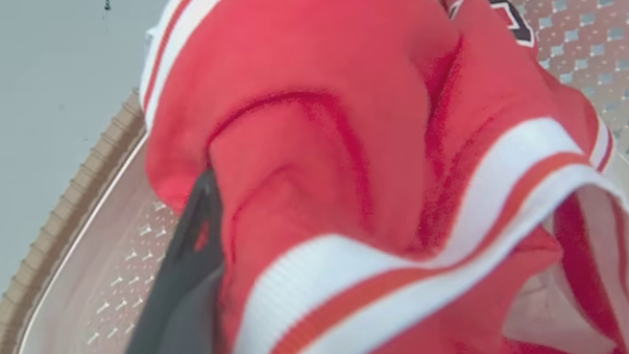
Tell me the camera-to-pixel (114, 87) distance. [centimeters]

34.1 centimeters

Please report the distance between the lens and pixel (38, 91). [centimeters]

34.7 centimeters

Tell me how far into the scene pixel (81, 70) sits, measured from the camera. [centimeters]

34.5 centimeters

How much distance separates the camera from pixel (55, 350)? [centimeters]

19.2 centimeters

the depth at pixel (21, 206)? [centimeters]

33.7 centimeters

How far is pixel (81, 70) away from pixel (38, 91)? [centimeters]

3.7 centimeters

